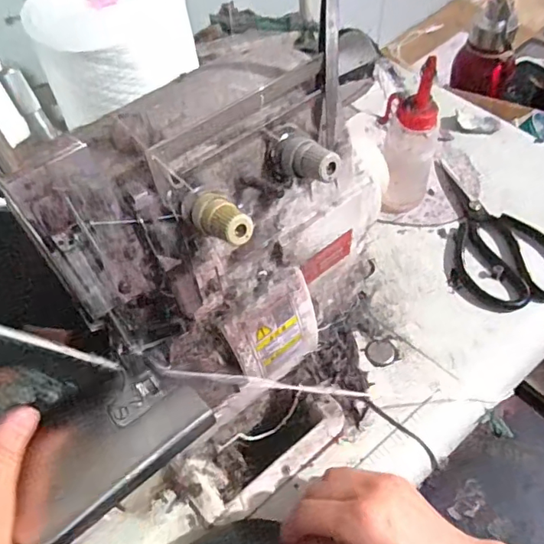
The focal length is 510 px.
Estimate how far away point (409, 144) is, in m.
0.446
